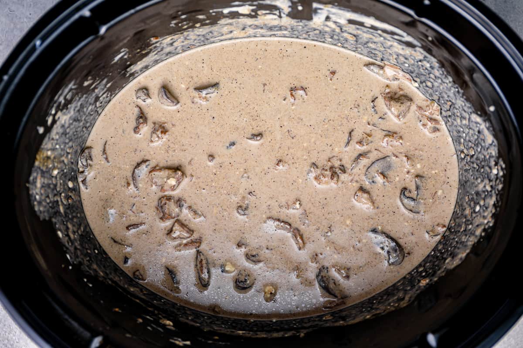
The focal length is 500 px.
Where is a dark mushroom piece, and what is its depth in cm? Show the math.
Position in the image: (387, 246)
Endpoints: (371, 229), (402, 261)
Size in pixels = sqrt((402 - 371)^2 + (261 - 229)^2) = 45 px
Physical size: about 2.9 cm
Depth = focal length * physical size / size in pixels = 500 * 2.9 / 45 = 32.2 cm
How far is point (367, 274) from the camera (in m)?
0.328
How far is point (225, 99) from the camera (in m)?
0.322
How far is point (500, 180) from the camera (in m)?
0.303
